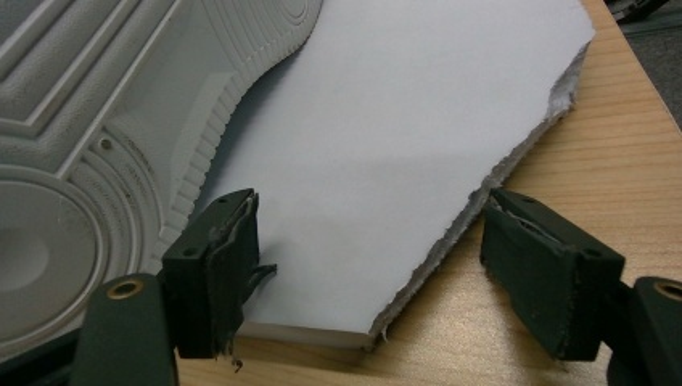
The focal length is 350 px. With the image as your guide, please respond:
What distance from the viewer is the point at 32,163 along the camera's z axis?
77 mm

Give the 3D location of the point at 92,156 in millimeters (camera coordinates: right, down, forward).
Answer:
(-63, -9, 88)

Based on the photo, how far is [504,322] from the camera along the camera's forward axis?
95mm

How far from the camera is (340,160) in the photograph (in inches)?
4.90

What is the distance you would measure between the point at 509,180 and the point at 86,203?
0.416 feet

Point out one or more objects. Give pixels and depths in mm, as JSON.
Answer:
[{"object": "wooden tabletop", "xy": [579, 161], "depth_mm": 116}]

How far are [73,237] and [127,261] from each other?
16mm

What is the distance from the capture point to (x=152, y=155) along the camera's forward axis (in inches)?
4.07

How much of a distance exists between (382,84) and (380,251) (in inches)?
2.98

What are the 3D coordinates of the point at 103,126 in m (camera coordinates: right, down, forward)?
(-0.061, -0.017, 0.090)

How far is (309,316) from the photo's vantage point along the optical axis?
93 millimetres

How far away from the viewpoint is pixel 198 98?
11.9 centimetres

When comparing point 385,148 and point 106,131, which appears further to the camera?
point 385,148

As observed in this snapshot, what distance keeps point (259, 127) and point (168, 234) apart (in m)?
0.062

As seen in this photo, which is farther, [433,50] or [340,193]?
[433,50]

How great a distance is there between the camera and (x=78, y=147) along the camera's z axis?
3.32 inches

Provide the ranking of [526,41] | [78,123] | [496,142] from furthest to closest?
[526,41]
[496,142]
[78,123]

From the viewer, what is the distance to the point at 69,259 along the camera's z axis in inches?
3.32
